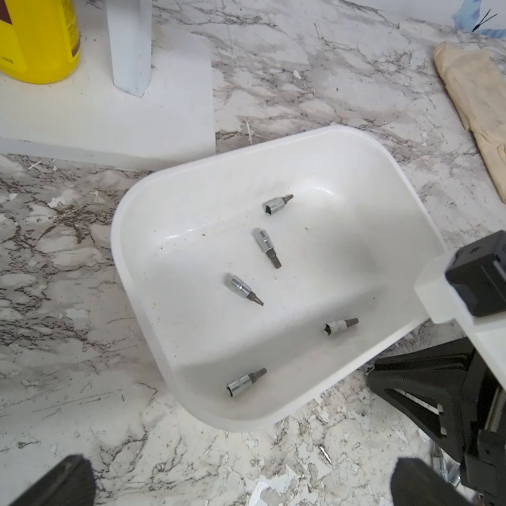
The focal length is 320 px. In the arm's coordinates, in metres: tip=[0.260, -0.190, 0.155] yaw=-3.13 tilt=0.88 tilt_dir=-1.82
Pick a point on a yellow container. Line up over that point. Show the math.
Yellow container: at (25, 32)
Going straight down, the gripper lands at: (179, 445)
Offset right in the picture ≈ -0.129 m
Offset up in the picture ≈ 0.244 m
Picture right, in the arm's axes = (cos(yaw), sin(yaw)) = (cos(-3.13), sin(-3.13)) = (-1.000, -0.012)
Picture up, in the arm's axes = (-sin(yaw), cos(yaw)) = (0.012, -1.000)
Move = offset right × picture right + offset up × picture up = -0.129 × (-1.000, -0.012) + 0.244 × (0.012, -1.000) = (0.132, -0.242) m
New position = tip + move = (0.260, -0.190) + (0.132, -0.242) = (0.392, -0.432) m
Length of the move = √(0.132² + (-0.242)²) = 0.276 m
Lined up to begin with (within 0.02 m)? 0.276 ≥ 0.02, so no
